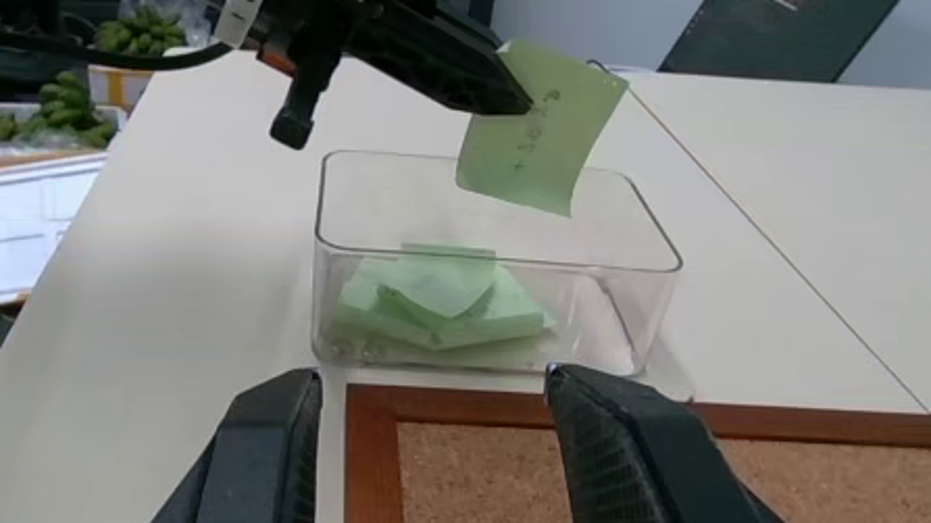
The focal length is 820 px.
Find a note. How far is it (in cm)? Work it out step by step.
Position in the image: (536, 126)
Endpoints: (505, 199), (570, 57)
Span in the image = √((570 − 505)² + (199 − 57)²) = 156 px
Actual span ≈ 6.2 cm
Depth = focal length × actual span / span in the image = 820 × 6.2 / 156 = 32.6 cm
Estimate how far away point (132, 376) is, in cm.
31.9
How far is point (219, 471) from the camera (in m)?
0.072
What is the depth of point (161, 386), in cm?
31.4
